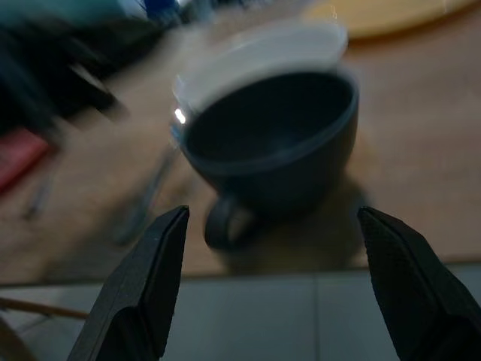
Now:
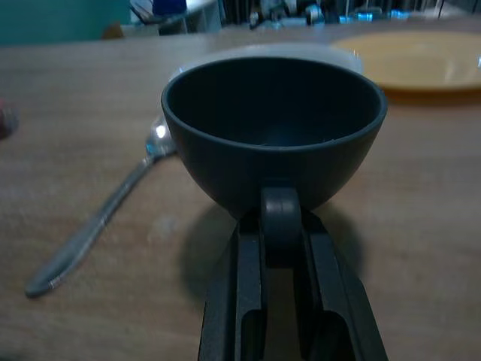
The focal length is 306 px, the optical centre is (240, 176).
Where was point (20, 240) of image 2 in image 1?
[102, 216]
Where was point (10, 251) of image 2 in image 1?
[98, 224]
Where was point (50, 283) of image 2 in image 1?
[132, 234]
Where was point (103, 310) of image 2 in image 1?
hidden
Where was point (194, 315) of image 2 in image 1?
hidden
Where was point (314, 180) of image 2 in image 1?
on the gripper
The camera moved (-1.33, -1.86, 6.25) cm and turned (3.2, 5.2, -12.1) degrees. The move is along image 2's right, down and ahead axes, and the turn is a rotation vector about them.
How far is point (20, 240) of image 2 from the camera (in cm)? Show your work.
Same point in image 1: (102, 216)
Lens distortion: small
Corrected for the turn = (102, 216) rotated by (-3.2, -5.2, 12.1) degrees = (59, 201)
Shift in x = 59 - 20 = 39 px
Pixels from centre = 59 - 240 = -181 px
Depth = (focal length × move right - pixels from centre × move ahead) / shift = (306 × (-1.33) - (-181) × 6.25) / 39 = (-406.98 - (-1131.25)) / 39 = 724.27 / 39 = 18.6 cm
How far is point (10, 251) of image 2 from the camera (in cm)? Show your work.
Same point in image 1: (98, 224)
Lens distortion: small
Corrected for the turn = (98, 224) rotated by (-3.2, -5.2, 12.1) degrees = (52, 209)
Shift in x = 52 - 10 = 42 px
Pixels from centre = 52 - 240 = -188 px
Depth = (focal length × move right - pixels from centre × move ahead) / shift = (306 × (-1.33) - (-188) × 6.25) / 42 = (-406.98 - (-1175)) / 42 = 768.02 / 42 = 18.3 cm
